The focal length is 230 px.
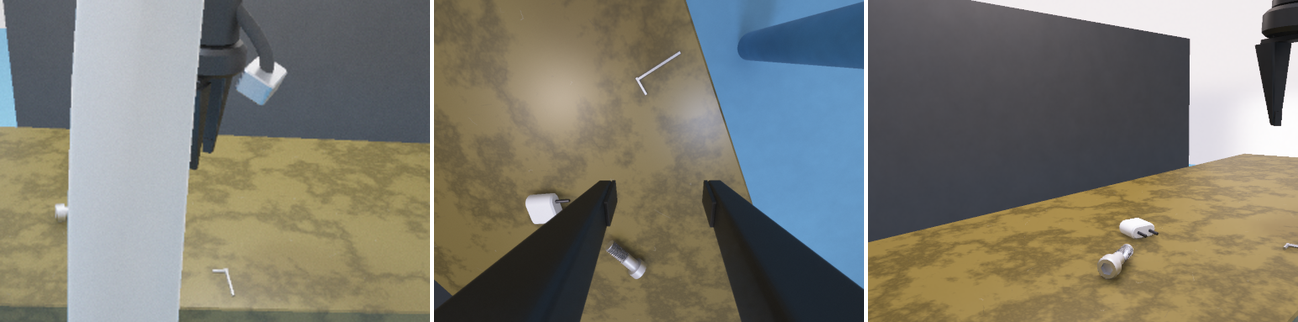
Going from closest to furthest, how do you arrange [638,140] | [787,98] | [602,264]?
[638,140] < [602,264] < [787,98]

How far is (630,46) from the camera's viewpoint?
218mm

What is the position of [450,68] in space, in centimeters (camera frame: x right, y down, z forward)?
(-20.4, -9.5, 23.9)

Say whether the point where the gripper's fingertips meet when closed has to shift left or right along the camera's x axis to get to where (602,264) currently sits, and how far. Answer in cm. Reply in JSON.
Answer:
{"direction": "left", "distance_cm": 7.3}

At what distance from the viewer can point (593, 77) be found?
233 mm

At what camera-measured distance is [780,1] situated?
0.749m

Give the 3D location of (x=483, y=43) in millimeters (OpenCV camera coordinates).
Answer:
(-161, -114, 227)

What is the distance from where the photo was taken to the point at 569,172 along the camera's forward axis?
28.0 centimetres

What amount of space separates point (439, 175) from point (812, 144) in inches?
44.42

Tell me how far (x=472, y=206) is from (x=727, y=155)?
335 millimetres

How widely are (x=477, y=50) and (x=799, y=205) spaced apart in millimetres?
1228

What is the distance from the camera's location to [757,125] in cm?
92.0

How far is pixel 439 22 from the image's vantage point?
0.221 metres

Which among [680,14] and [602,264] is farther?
[602,264]

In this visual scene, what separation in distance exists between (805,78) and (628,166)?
870 millimetres

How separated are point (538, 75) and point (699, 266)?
12.36 inches

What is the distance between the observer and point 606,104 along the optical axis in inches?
9.56

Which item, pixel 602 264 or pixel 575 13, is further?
pixel 602 264

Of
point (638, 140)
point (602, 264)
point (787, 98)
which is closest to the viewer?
point (638, 140)

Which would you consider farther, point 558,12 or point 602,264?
point 602,264

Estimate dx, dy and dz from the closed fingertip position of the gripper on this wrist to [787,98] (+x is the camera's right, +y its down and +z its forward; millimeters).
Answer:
(512, -245, 770)

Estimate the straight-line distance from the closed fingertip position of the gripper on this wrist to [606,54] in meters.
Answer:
0.174

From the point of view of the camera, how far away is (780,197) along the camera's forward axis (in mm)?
1047

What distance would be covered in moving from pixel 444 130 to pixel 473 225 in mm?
140

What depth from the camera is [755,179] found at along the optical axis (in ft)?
3.341

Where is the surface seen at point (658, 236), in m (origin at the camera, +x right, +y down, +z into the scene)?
(0.013, 0.101, 0.312)
